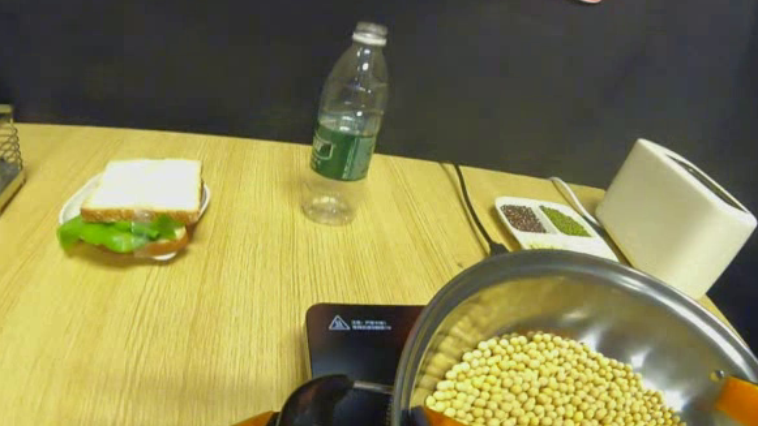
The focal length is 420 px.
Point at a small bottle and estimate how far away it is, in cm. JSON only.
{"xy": [356, 84], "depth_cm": 35.3}
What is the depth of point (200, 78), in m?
0.535
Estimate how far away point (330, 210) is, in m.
0.436
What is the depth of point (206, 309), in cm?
31.4
